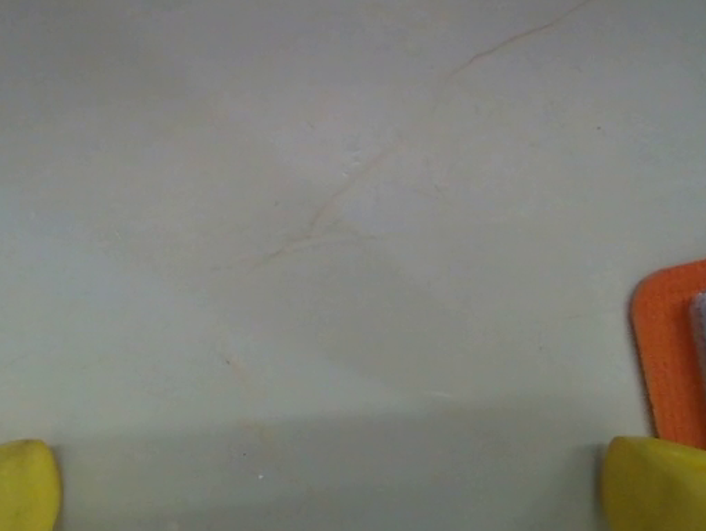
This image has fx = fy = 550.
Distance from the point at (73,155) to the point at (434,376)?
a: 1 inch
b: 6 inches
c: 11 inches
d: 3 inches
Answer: d
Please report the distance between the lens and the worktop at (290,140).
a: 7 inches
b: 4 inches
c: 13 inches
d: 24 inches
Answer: b
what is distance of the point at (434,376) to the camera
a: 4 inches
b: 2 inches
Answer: a
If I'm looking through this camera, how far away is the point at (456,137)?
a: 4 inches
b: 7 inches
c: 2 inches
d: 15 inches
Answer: a
